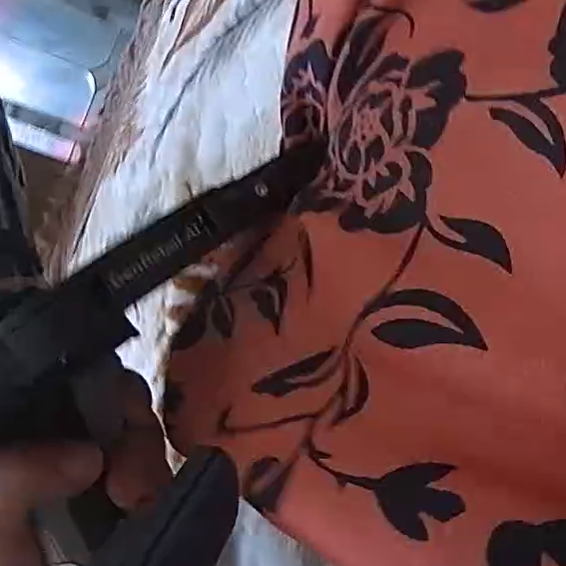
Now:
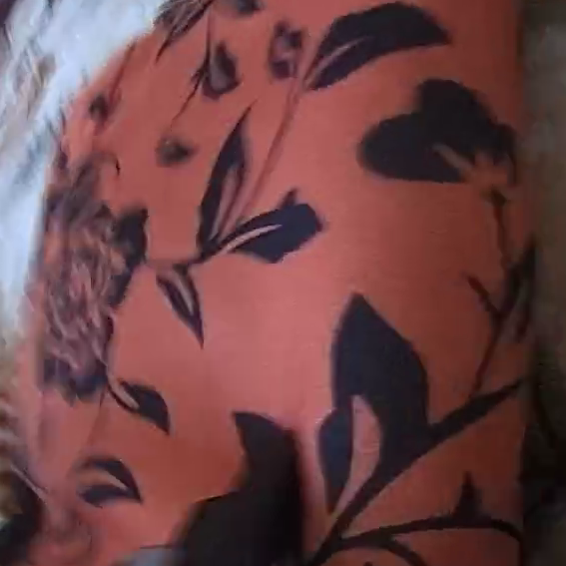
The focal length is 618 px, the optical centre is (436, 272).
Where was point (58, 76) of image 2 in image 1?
out of view
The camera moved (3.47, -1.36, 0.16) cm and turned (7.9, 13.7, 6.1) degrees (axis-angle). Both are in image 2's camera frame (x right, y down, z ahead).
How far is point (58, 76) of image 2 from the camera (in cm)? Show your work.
In image 1: out of view, so can't triangulate
Depth ≈ 38.5 cm
